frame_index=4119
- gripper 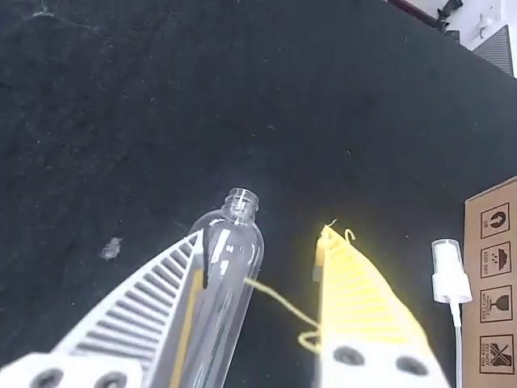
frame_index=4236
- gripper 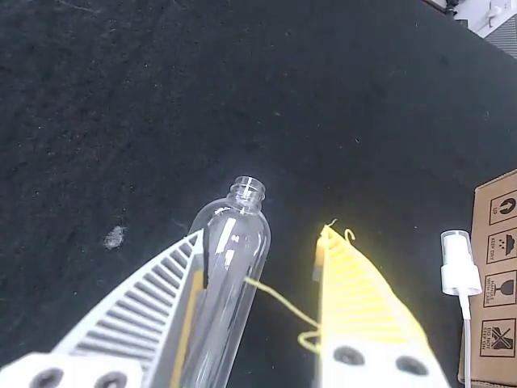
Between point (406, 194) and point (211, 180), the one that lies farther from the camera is point (406, 194).
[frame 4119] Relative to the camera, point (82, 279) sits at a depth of 0.19 meters.
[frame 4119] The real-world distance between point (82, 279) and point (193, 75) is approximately 0.16 meters.
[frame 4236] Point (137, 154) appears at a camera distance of 0.22 meters.
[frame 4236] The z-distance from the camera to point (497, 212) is 0.27 meters.
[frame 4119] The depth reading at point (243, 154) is 0.25 meters.
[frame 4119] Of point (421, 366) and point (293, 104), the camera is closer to point (421, 366).
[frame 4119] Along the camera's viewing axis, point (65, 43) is 0.25 meters out.
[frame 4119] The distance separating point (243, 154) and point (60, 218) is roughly 0.12 meters.
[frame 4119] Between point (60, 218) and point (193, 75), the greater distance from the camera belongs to point (193, 75).
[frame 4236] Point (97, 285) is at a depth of 0.18 meters.
